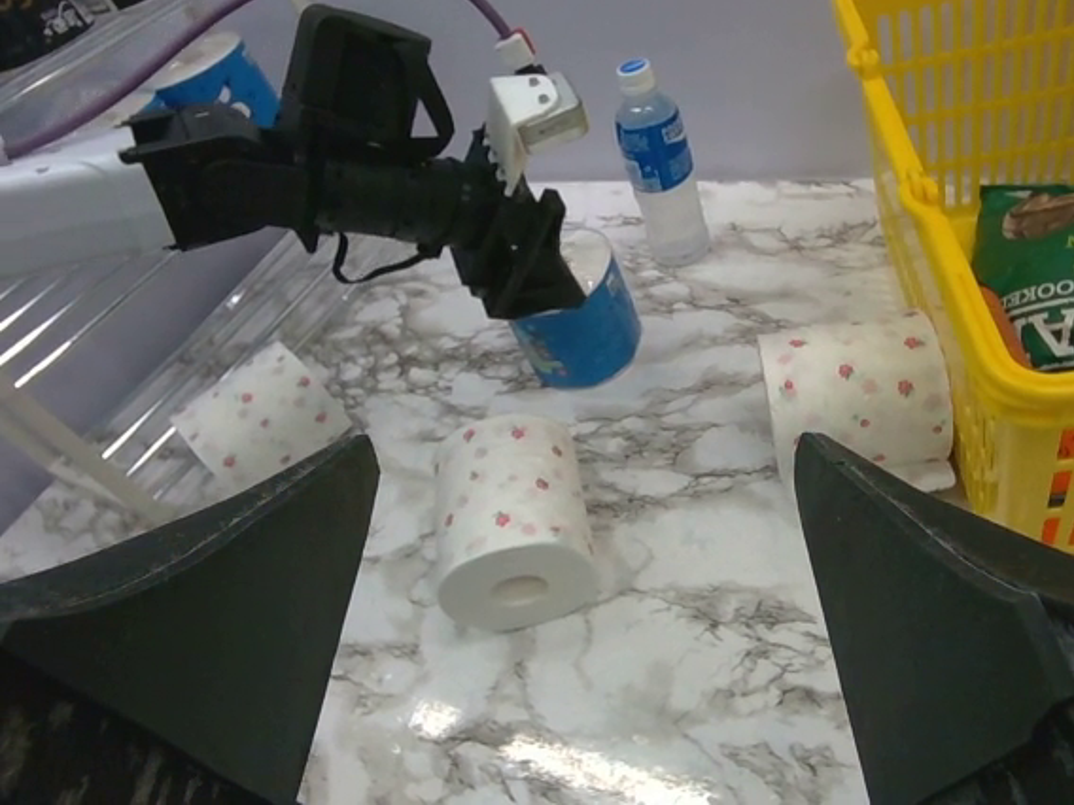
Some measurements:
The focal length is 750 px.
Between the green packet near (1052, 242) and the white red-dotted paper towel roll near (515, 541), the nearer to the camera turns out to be the white red-dotted paper towel roll.
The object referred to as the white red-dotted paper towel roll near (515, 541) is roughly 6 inches long.
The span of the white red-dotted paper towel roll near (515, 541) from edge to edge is 4 inches.
